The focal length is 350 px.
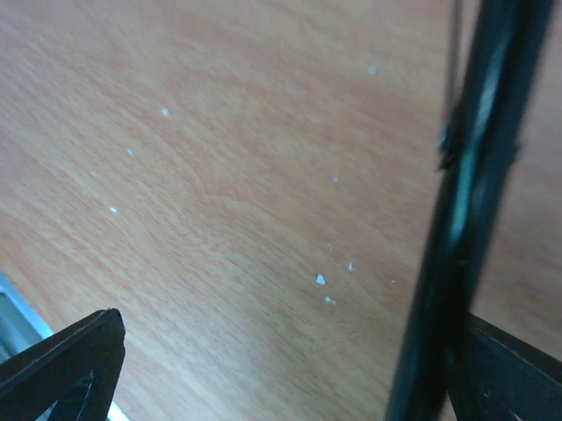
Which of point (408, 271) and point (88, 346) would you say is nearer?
point (88, 346)

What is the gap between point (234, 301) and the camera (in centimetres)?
15.6

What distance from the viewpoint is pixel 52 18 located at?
9.49 inches

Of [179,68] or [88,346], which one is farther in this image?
[179,68]

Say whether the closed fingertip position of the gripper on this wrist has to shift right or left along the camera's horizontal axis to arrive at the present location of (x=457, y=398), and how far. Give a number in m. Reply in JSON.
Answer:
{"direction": "right", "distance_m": 0.044}

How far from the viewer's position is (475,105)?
70 mm

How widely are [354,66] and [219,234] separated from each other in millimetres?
109

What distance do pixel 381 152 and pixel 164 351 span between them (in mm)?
135

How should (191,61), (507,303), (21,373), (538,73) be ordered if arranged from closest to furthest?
1. (21,373)
2. (507,303)
3. (538,73)
4. (191,61)

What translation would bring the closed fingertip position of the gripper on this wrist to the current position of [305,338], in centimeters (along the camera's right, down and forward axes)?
(1.1, 2.1, 5.0)

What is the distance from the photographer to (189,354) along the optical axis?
154 mm

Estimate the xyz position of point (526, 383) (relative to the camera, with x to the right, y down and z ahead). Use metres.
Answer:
(0.045, 0.032, 0.063)

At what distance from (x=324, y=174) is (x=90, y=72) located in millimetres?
167

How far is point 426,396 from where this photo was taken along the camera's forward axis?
0.285 ft

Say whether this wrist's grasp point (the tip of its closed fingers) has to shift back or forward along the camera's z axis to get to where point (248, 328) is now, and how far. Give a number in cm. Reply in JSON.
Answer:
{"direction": "forward", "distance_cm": 5.6}

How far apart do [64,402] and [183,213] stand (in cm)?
10.4

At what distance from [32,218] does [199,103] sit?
117 millimetres

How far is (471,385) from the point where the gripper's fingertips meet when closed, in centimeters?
4.8

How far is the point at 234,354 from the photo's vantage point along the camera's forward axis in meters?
0.15

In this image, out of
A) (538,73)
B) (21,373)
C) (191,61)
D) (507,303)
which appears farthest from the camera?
(191,61)

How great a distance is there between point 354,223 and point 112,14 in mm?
212

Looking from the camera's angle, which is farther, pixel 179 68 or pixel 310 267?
pixel 179 68

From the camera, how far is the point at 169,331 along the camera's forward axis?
6.27 inches

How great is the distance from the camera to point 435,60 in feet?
0.55

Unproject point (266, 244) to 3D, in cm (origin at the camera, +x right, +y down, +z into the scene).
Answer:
(-0.6, 1.7, 16.0)

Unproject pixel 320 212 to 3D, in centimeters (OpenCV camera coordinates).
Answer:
(1.9, 0.2, 15.8)

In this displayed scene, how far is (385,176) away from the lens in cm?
15.6
